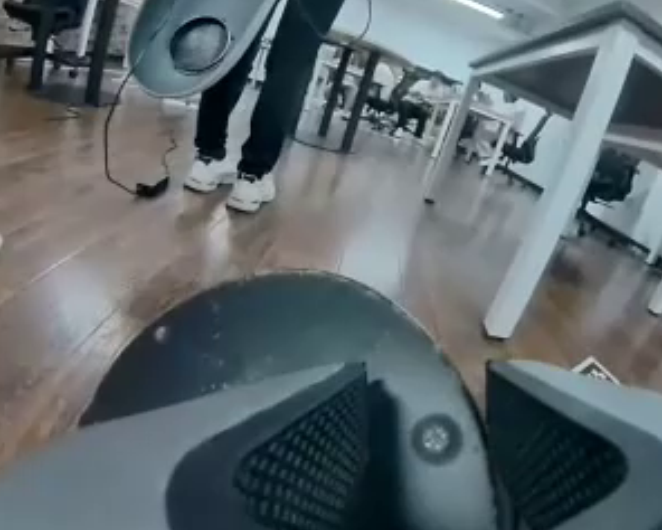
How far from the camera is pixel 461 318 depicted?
72.2cm

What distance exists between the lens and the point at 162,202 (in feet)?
2.948

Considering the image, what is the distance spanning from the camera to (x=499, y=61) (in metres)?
0.928

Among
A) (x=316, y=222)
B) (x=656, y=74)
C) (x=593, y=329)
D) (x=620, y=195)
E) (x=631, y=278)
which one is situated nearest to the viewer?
(x=656, y=74)

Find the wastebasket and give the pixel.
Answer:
[265,332]

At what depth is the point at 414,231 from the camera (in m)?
1.176

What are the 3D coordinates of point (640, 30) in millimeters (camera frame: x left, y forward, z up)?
(-504, 322, 394)

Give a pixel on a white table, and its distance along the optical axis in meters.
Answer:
(622, 63), 0.364 meters

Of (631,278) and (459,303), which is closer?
(459,303)

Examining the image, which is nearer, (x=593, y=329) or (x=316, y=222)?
(x=593, y=329)

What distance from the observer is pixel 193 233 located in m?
0.807

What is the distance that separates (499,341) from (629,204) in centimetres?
217.4

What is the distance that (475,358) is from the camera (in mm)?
602

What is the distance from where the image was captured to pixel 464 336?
2.172 ft

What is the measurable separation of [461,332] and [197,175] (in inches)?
33.21

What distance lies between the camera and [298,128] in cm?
249.3

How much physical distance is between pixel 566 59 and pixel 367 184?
1.123 metres

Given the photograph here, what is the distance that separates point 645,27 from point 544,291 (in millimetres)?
792

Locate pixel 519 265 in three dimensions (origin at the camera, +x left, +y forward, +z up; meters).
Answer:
(-0.364, 0.593, -0.010)
